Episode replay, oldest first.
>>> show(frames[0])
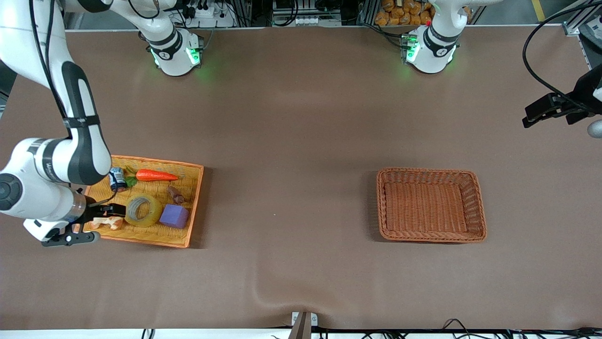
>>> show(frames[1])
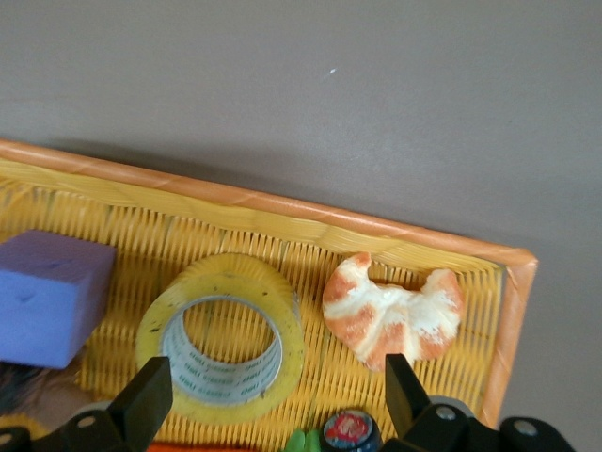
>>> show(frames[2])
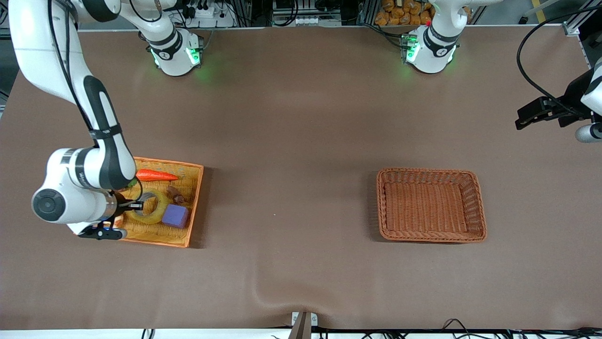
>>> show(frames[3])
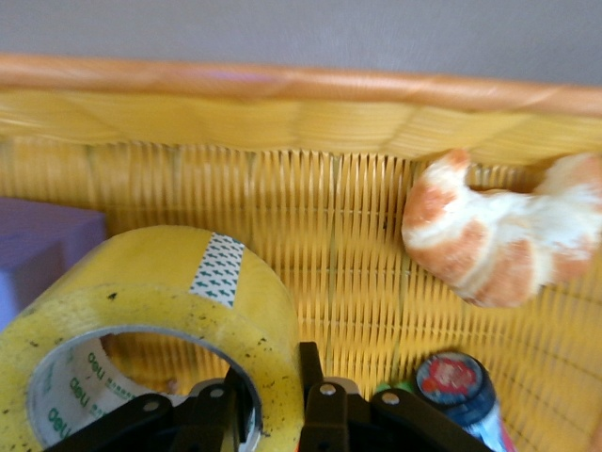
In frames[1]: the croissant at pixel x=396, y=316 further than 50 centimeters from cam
Nope.

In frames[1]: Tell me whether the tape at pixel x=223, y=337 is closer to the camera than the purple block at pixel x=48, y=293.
Nope.

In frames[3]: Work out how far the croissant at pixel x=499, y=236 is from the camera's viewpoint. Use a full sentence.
The distance between the camera and the croissant at pixel x=499, y=236 comes out to 17.7 centimeters.

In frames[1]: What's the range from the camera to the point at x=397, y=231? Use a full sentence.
The estimated depth of the point at x=397, y=231 from the camera is 21.6 centimeters.

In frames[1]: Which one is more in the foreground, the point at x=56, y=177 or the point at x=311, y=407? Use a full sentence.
Out of the point at x=56, y=177 and the point at x=311, y=407, closest to the camera is the point at x=56, y=177.

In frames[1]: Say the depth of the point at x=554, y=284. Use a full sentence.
Relative to the camera, the point at x=554, y=284 sits at a depth of 30.6 centimeters.

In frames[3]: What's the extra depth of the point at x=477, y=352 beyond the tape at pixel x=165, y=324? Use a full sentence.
The front-to-back separation from the tape at pixel x=165, y=324 back to the point at x=477, y=352 is 14.4 centimeters.

